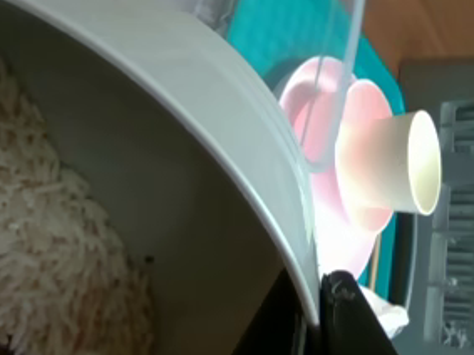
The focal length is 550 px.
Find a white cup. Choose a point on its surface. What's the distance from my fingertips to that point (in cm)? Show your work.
Where the fingertips would meet: pixel (311, 292), depth ~ 9.5 cm
White cup: pixel (387, 158), depth ~ 38.4 cm
Forward = object depth - fingertip depth = 38.4 - 9.5 = 28.9 cm
Right of the fingertips ~ 5.1 cm
Down from the fingertips ~ 0.7 cm
Straight-line distance = sqrt(forward**2 + right**2 + down**2) = sqrt(28.9**2 + 5.1**2 + 0.7**2) = 29.4 cm
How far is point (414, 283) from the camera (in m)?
0.522
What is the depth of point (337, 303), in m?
0.077
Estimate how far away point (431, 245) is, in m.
0.535
